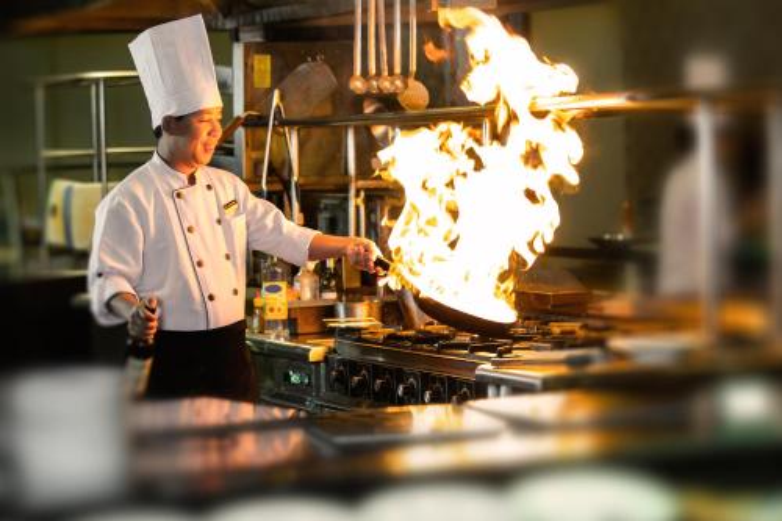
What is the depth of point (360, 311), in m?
5.641
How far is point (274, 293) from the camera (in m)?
5.621
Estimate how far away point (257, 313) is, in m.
5.770
